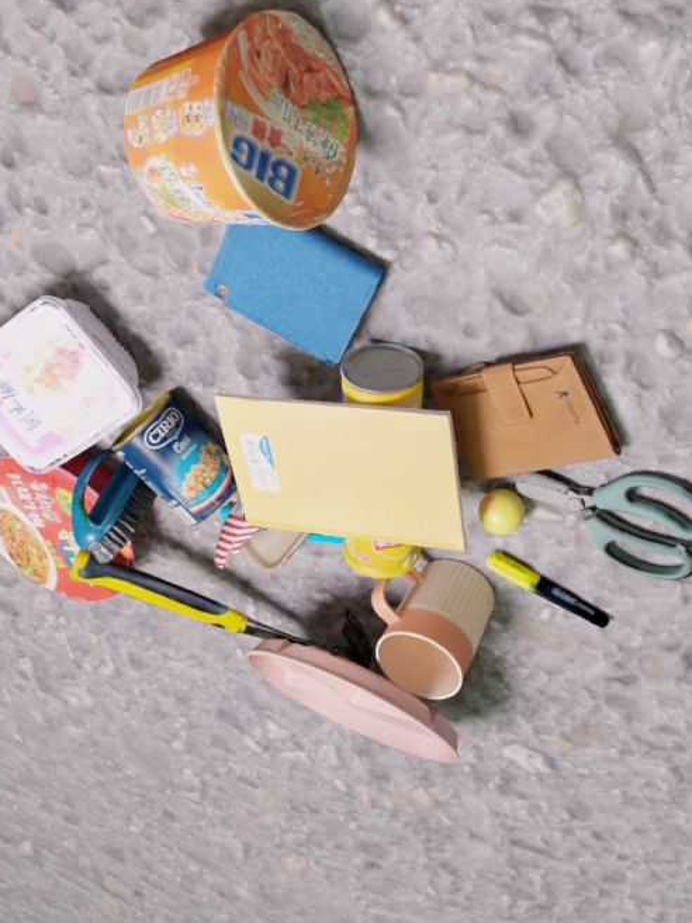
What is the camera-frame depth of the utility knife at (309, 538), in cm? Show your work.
Opposite edges: (219, 510), (344, 540)
Actual size across the line of sight ≈ 12.6 cm
Size in the image = √((344 − 219)² + (540 − 510)²) = 129 px
Focal length ≈ 1290 px
Depth = focal length × actual size / size in the image = 1290 × 12.6 / 129 = 126.0 cm
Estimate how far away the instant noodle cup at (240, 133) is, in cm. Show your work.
Opposite edges: (123, 119), (356, 119)
Actual size across the line of sight ≈ 16.9 cm
Size in the image = 356 − 123 = 233 px
Depth = focal length × actual size / size in the image = 1290 × 16.9 / 233 = 93.6 cm
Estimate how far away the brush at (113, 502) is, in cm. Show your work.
Opposite edges: (134, 471), (78, 547)
Actual size across the line of sight ≈ 9.1 cm
Size in the image = √((134 − 78)² + (547 − 471)²) = 94 px
Depth = focal length × actual size / size in the image = 1290 × 9.1 / 94 = 124.9 cm
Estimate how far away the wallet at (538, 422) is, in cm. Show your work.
Opposite edges: (431, 386), (620, 451)
Actual size across the line of sight ≈ 16.3 cm
Size in the image = √((620 − 431)² + (451 − 386)²) = 200 px
Depth = focal length × actual size / size in the image = 1290 × 16.3 / 200 = 105.1 cm
